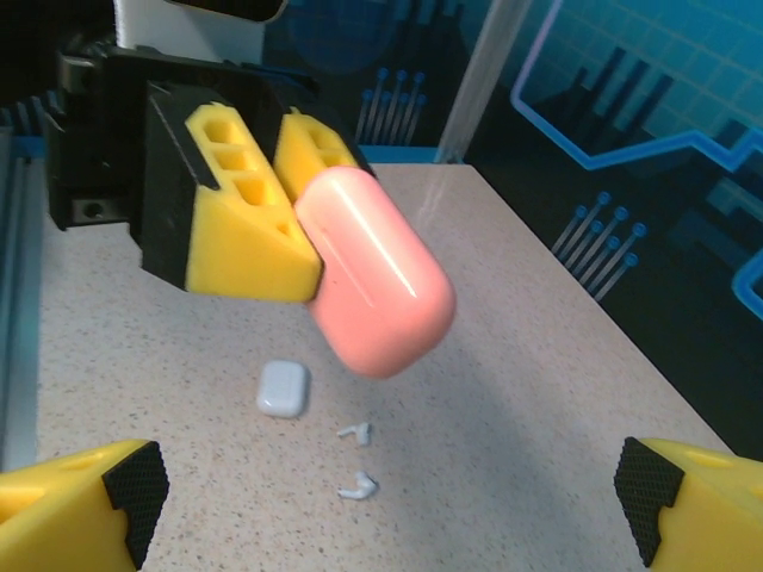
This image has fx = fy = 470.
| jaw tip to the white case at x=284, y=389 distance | 36.1 cm |
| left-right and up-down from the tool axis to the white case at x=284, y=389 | left by 9.5 cm / down by 20.4 cm |
